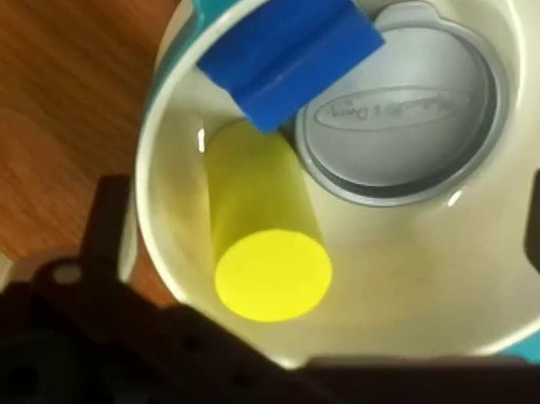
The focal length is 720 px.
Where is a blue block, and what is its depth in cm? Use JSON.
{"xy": [307, 35], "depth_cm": 17.7}
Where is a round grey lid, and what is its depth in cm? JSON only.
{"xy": [399, 128], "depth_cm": 22.1}
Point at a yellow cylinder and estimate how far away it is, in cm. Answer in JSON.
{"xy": [271, 277], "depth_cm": 18.2}
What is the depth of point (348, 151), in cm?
22.4
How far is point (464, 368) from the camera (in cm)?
9.5
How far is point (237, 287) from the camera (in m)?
0.18
